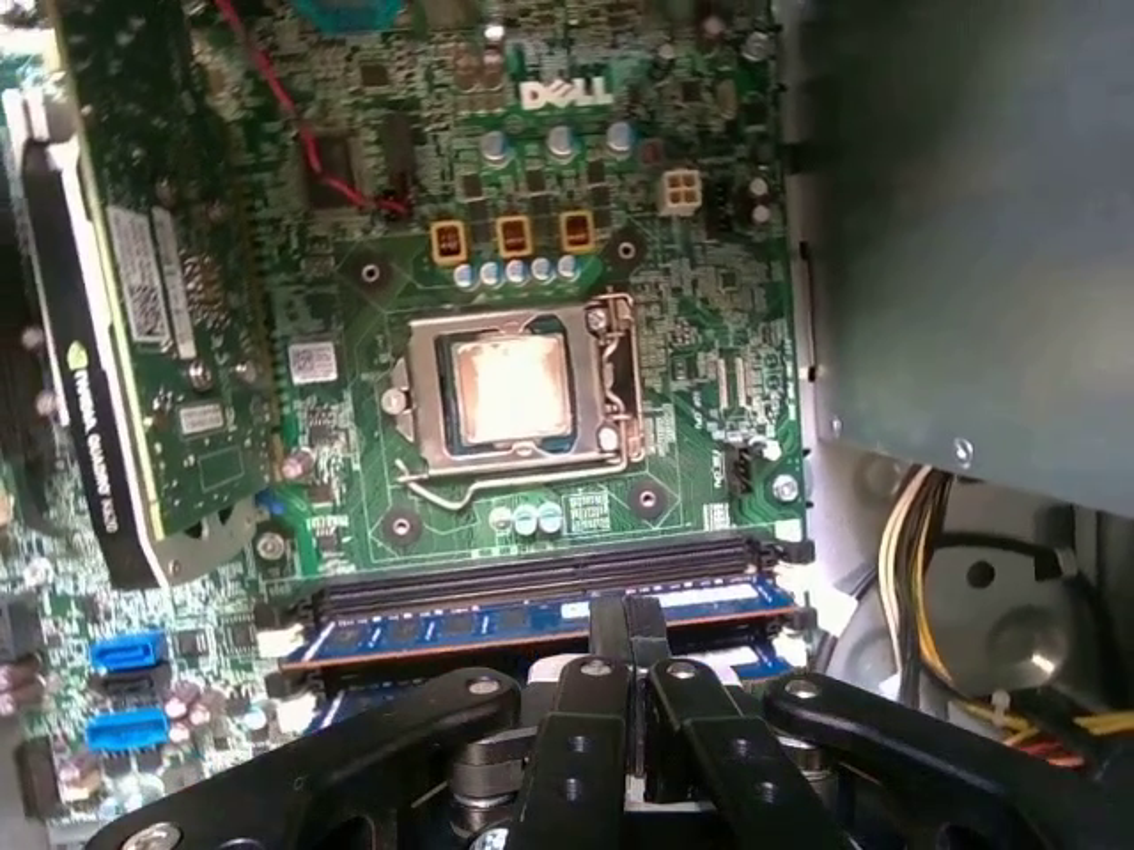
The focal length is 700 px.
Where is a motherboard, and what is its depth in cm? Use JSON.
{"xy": [443, 264], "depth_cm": 20.1}
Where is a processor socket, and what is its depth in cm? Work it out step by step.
Position in the image: (505, 394)
Edges: (394, 419), (638, 389)
Size in pixels = sqrt((638 - 394)**2 + (419 - 389)**2) = 246 px
Physical size ~ 7.3 cm
Distance from the camera = focal length * physical size / size in pixels = 700 * 7.3 / 246 = 20.8 cm
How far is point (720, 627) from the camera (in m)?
0.202
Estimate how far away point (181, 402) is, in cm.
14.8
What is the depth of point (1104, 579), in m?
0.238
